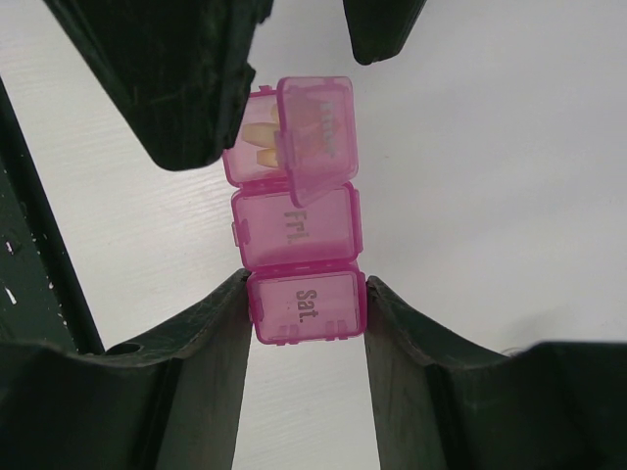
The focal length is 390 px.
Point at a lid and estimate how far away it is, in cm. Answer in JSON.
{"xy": [279, 235], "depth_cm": 11.8}
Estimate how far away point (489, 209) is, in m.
0.32
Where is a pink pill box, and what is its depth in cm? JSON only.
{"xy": [290, 164], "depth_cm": 10.6}
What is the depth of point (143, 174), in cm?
28.5
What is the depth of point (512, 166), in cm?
31.7
